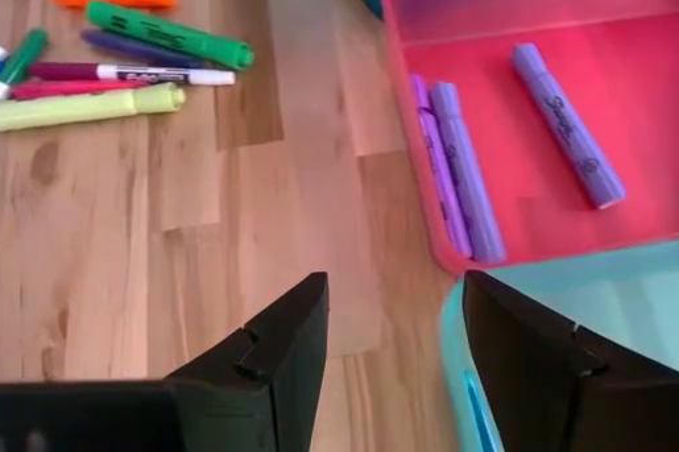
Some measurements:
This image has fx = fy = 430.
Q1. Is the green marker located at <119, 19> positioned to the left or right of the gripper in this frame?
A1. left

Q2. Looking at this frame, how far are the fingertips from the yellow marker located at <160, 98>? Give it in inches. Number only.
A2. 9.2

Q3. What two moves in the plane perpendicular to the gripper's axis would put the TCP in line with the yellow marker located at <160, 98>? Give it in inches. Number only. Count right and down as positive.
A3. -5.5, -1.2

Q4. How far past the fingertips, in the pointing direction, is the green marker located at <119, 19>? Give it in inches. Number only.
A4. 8.8

